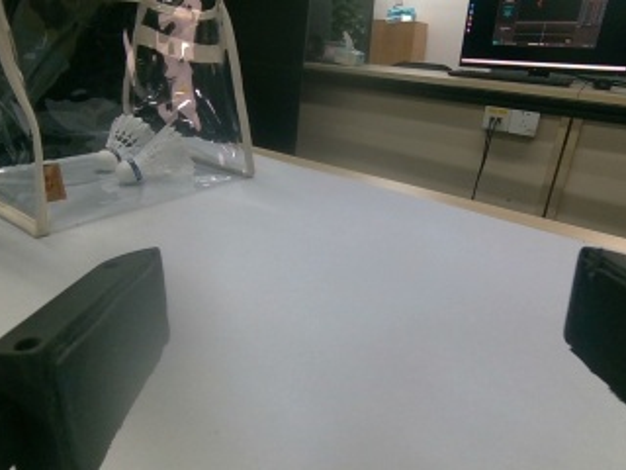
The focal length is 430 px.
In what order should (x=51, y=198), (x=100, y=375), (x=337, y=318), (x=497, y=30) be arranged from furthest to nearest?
(x=497, y=30), (x=51, y=198), (x=337, y=318), (x=100, y=375)

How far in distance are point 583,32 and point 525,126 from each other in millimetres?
389

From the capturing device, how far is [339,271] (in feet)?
1.071

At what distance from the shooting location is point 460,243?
381 millimetres

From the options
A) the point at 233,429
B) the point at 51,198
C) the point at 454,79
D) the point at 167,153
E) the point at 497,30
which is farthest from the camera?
the point at 497,30

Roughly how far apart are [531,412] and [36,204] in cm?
37.4

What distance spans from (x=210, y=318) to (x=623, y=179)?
1165 mm

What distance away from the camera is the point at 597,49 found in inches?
47.17

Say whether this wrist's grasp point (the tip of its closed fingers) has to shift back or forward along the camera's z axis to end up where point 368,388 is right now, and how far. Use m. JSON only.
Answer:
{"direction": "forward", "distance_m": 0.105}

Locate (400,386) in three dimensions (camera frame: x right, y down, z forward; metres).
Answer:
(0.045, 0.079, 0.219)

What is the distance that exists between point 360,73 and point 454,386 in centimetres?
121.4

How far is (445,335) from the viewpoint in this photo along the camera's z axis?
0.258m

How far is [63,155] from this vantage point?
0.376m

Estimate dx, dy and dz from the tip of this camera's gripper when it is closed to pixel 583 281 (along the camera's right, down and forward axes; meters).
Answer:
(0.039, 0.002, -0.033)

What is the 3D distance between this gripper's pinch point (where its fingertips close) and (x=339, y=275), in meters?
0.210

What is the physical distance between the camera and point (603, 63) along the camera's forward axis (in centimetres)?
120.1

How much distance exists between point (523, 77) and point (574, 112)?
0.813ft

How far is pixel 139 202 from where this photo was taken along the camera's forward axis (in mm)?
428

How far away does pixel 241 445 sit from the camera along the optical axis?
0.606 feet

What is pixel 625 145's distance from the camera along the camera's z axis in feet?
3.333

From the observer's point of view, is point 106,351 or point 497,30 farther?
point 497,30

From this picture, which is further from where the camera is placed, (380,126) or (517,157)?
(380,126)

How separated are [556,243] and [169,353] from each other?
1.147ft

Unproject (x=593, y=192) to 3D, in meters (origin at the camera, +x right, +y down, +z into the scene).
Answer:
(0.739, -0.111, 1.087)

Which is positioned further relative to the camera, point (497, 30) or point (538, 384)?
point (497, 30)

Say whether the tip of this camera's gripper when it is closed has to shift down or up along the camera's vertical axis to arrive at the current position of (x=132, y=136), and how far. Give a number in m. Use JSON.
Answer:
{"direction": "up", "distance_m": 0.103}

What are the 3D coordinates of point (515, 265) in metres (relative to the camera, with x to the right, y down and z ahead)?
(0.169, 0.025, 0.349)
